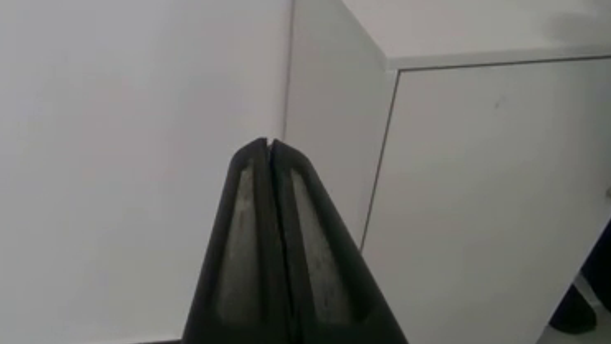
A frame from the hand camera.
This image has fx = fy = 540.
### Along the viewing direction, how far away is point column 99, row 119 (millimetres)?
606 mm

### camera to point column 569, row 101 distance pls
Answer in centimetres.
39.7 cm

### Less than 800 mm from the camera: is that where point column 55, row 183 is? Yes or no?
yes

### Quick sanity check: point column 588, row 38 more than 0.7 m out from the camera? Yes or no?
no

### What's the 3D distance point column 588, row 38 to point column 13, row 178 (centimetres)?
60.4 cm

